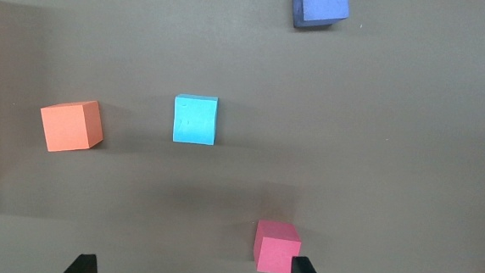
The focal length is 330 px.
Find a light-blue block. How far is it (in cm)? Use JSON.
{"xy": [195, 112], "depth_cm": 44.7}
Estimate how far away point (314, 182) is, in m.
0.532
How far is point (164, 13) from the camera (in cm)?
47.7
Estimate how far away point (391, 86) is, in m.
0.498
